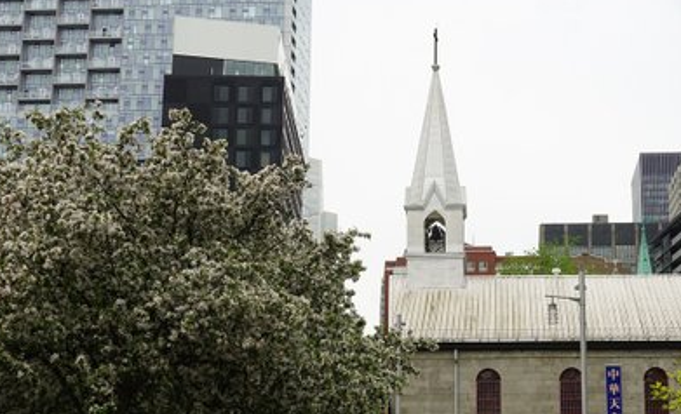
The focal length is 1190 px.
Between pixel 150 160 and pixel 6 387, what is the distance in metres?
7.08

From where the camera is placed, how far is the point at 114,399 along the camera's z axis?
2919 cm

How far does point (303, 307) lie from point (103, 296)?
16.5 ft

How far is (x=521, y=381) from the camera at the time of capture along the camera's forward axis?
2227 inches

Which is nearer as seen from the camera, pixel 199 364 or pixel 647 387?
pixel 199 364

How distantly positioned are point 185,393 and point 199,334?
2.53 meters

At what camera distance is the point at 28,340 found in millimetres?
29946

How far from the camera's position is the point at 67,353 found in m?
30.1

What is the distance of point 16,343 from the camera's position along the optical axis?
30554mm

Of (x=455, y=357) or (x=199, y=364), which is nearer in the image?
(x=199, y=364)

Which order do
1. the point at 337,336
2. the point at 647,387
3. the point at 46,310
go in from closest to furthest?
the point at 46,310
the point at 337,336
the point at 647,387

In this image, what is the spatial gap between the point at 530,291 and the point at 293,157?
93.5 ft

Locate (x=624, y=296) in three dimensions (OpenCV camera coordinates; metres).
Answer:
(14.47, 4.58, 59.99)

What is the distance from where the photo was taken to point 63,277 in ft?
98.8

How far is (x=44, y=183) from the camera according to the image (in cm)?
3019

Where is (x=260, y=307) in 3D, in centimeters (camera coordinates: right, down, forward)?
(-190, 239, 2859)

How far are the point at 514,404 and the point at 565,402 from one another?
8.01 feet

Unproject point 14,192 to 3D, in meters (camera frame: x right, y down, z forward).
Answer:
(-8.18, -0.37, 30.55)

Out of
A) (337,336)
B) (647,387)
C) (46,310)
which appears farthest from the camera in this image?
(647,387)

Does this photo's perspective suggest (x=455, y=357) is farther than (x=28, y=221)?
Yes

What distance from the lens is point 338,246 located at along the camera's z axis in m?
35.9

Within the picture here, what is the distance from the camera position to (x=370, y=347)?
37.5 m

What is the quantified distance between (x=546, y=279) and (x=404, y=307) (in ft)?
27.4
